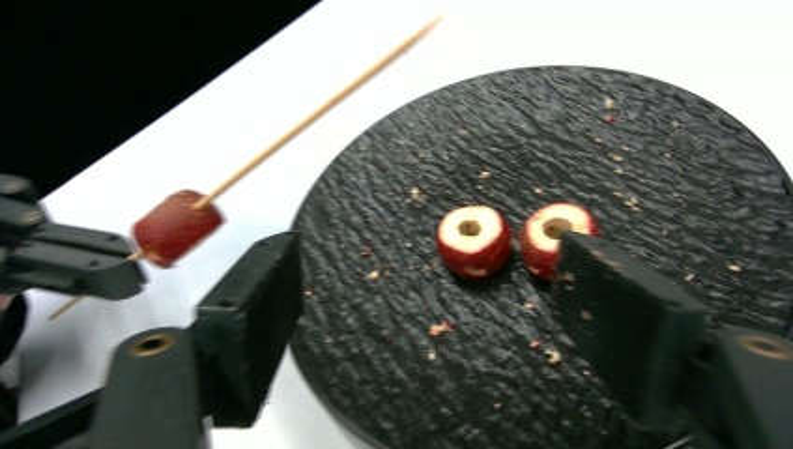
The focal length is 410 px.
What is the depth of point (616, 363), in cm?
7.8
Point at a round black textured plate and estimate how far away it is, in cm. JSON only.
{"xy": [593, 137], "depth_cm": 19.4}
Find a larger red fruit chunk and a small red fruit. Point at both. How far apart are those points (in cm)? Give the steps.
Larger red fruit chunk: at (174, 227), depth ≈ 13.1 cm
Small red fruit: at (474, 249), depth ≈ 16.3 cm
Difference in the image plane ≈ 10.4 cm
Depth difference = 16.3 − 13.1 = 3.2 cm
Distance = √(difference in the image plane² + depth difference²) = √(10.4² + 3.2²) = 10.9 cm
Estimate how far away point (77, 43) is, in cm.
55.8
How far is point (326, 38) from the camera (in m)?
0.424
